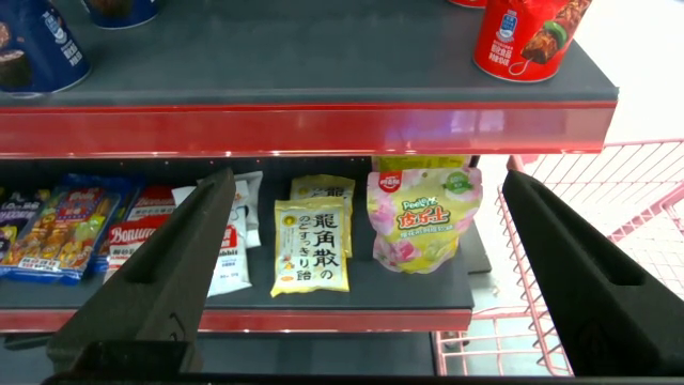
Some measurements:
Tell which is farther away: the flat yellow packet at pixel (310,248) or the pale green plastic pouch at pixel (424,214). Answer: My answer is the flat yellow packet.
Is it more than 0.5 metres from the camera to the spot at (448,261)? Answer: Yes.
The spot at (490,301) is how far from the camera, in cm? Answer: Roughly 107.3 centimetres from the viewpoint.
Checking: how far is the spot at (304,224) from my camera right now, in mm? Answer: The depth is 667 millimetres.
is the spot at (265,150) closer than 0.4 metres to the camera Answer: Yes.
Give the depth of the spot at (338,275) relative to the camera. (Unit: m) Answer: Estimated at 0.638 metres.
